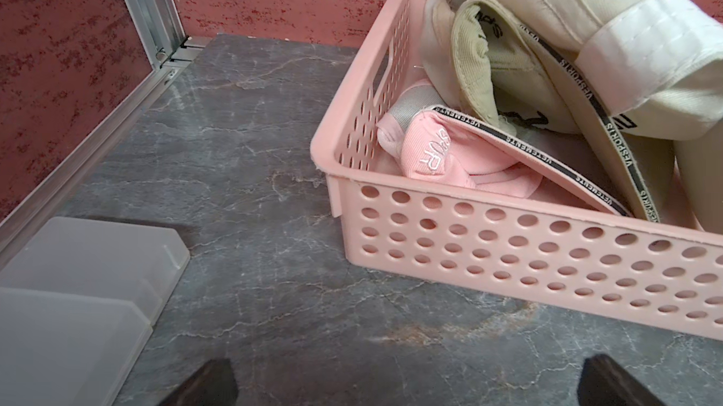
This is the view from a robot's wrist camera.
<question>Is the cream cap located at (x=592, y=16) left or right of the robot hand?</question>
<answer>right</answer>
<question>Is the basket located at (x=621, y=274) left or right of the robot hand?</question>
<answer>right</answer>
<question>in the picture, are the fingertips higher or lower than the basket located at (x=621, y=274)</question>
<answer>lower</answer>
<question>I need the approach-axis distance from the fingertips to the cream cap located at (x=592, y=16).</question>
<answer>9.7 cm</answer>
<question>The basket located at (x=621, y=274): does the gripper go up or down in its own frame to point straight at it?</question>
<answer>down</answer>
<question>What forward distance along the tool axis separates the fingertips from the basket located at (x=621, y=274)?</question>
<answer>7.7 cm</answer>
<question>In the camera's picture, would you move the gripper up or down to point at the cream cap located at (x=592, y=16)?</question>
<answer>up</answer>
